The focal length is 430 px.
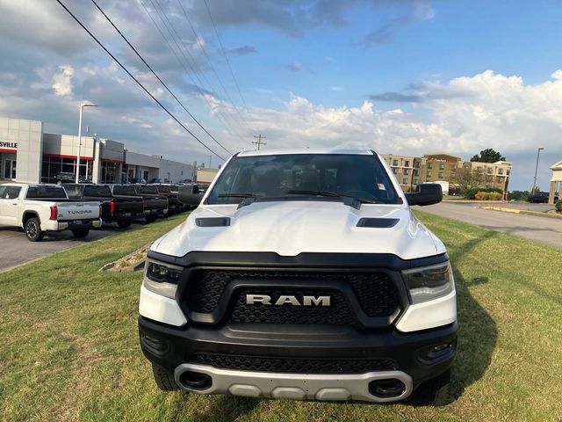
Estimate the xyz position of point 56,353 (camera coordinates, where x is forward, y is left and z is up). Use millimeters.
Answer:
(3846, 2007, -1276)

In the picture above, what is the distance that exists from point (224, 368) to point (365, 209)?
157cm

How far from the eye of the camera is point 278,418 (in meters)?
2.89

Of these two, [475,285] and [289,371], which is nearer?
[289,371]

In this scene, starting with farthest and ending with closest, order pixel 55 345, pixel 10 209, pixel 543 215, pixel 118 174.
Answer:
pixel 118 174
pixel 543 215
pixel 10 209
pixel 55 345

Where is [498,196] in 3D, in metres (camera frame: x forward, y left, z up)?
(58.47, -29.55, 1.97)

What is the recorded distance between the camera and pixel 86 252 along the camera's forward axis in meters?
10.0

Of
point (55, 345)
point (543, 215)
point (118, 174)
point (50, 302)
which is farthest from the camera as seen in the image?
point (118, 174)

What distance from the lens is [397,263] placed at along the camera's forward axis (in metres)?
2.36

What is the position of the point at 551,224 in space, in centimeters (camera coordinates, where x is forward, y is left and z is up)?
(2036, -1283, -64)

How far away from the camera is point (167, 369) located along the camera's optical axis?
2.52 metres

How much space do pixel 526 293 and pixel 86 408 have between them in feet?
18.1

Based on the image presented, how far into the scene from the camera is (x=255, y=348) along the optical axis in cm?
229

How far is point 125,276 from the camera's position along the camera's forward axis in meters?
6.78

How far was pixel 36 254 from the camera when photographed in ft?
35.5

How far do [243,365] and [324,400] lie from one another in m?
0.49

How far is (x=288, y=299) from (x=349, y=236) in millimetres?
514

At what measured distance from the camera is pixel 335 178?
3953 mm

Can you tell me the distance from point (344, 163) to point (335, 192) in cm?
44

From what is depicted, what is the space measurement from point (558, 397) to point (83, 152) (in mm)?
56125

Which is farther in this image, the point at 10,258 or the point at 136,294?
the point at 10,258

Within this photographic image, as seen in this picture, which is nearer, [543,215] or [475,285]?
[475,285]

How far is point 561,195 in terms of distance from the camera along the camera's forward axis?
50188 millimetres
